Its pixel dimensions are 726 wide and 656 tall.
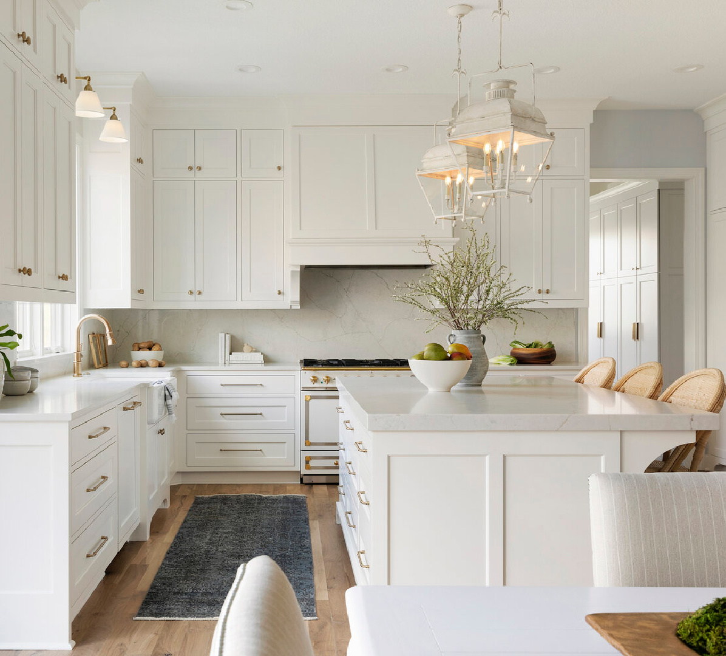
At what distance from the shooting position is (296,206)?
4.81 metres

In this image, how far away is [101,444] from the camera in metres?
2.79

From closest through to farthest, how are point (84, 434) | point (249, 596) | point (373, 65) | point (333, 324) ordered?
point (249, 596), point (84, 434), point (373, 65), point (333, 324)

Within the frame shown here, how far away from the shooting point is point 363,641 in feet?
2.89

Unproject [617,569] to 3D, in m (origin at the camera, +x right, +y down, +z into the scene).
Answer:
(0.46, 0.44, 1.23)

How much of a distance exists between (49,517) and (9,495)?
16cm

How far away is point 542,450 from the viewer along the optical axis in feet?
7.02

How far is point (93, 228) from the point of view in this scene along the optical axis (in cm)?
450

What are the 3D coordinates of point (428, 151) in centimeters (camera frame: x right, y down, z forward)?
(28, -74, 286)

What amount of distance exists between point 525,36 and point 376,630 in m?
3.66

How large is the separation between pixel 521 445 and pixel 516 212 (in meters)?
3.22

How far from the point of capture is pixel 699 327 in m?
5.21

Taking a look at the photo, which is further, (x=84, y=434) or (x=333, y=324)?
(x=333, y=324)

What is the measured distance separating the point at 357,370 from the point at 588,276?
184 cm

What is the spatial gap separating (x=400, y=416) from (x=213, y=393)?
117 inches

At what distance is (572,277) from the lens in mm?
5039

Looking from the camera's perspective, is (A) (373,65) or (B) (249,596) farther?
(A) (373,65)

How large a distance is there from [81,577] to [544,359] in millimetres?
3558

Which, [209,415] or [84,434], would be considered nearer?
[84,434]

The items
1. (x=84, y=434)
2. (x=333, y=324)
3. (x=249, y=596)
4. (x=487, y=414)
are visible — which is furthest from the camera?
(x=333, y=324)

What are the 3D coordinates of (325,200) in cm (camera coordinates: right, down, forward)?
(-27, -90, 483)

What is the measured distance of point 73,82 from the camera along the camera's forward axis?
3295 millimetres

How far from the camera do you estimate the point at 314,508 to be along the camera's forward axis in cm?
422
